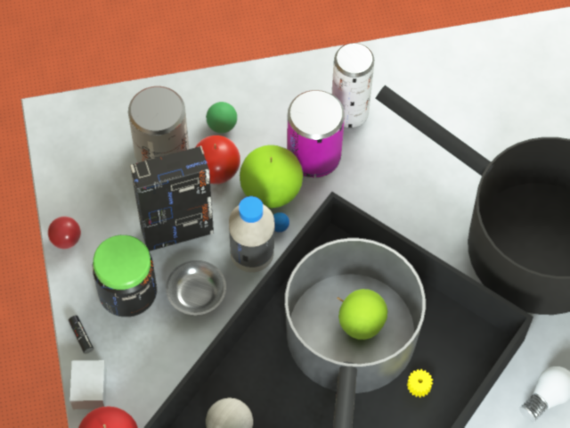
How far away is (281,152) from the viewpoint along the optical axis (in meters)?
1.909

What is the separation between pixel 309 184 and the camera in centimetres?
197.1

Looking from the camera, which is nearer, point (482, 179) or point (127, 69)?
point (482, 179)

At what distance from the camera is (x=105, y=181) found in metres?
1.970

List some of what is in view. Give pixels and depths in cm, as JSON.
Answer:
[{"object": "block", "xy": [88, 384], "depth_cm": 180.3}]

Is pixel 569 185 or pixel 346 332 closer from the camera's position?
pixel 346 332

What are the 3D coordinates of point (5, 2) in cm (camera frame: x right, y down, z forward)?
(-57.1, -43.3, 301.1)

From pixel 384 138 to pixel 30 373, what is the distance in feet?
3.102

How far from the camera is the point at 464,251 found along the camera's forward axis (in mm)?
1926

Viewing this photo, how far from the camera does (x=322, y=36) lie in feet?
9.774

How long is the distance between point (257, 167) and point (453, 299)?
0.303 m

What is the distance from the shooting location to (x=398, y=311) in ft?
6.160

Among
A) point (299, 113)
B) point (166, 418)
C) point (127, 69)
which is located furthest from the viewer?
point (127, 69)

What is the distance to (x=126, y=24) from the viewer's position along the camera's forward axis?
9.804 feet

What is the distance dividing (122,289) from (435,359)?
15.79 inches

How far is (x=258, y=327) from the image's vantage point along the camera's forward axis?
1870 millimetres

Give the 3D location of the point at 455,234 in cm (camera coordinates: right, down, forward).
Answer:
(22.4, 2.6, 193.8)

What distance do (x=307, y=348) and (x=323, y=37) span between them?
4.355ft
